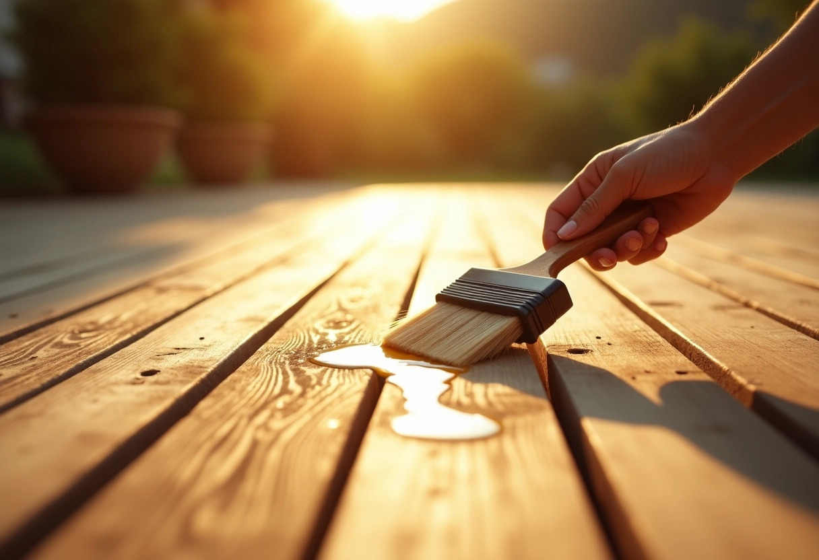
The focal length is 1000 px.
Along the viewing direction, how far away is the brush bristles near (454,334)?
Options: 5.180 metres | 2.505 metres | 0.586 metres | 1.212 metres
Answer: 0.586 metres
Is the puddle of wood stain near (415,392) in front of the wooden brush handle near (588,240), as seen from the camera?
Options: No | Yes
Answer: Yes
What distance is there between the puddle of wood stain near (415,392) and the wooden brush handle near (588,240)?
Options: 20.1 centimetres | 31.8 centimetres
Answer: 20.1 centimetres
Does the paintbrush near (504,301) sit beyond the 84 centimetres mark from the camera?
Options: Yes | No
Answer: No
